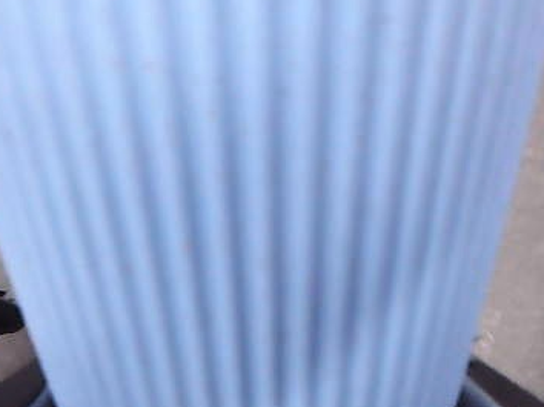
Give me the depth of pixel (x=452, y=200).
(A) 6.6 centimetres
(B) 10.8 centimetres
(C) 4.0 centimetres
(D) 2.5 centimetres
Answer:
A
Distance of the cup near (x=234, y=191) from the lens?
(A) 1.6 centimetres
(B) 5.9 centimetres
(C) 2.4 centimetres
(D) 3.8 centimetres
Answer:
B
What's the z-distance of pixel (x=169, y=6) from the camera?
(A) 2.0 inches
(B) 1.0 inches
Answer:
A
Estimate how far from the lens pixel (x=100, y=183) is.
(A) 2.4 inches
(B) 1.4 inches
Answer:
A
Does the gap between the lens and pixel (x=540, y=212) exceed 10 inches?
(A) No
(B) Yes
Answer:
B
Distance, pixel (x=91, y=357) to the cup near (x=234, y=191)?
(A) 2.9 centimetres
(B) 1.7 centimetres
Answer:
A
